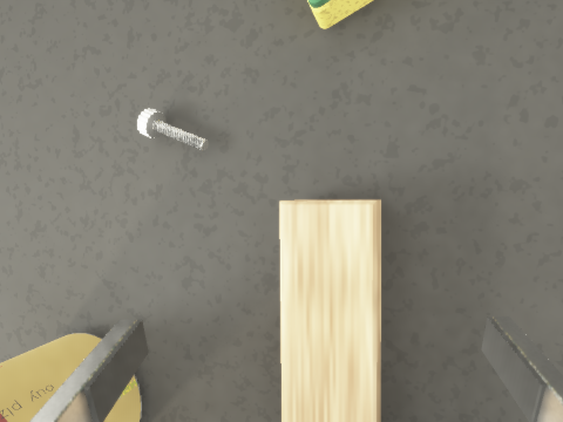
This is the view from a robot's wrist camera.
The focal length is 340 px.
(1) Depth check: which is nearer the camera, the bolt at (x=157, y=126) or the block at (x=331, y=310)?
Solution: the block
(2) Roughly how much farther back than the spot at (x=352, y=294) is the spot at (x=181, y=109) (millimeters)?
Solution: about 64 mm
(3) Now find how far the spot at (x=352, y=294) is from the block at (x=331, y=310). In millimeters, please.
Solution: about 10 mm
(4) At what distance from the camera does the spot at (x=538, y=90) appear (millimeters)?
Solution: about 130 mm
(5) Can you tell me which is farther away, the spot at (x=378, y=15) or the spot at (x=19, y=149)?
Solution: the spot at (x=19, y=149)
